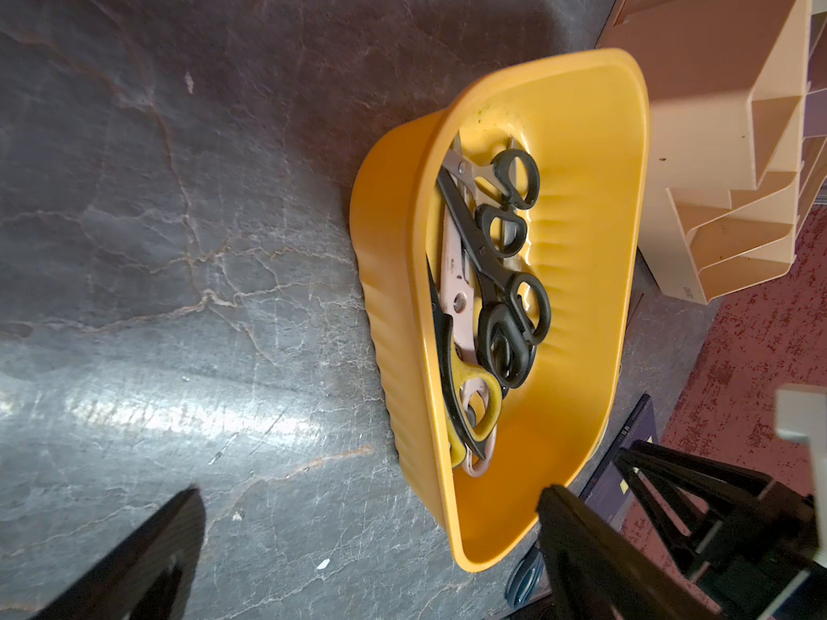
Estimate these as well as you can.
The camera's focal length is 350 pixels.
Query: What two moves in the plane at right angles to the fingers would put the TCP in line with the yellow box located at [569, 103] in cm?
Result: right: 10.3, up: 9.5
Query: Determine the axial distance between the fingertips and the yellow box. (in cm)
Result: 14.2
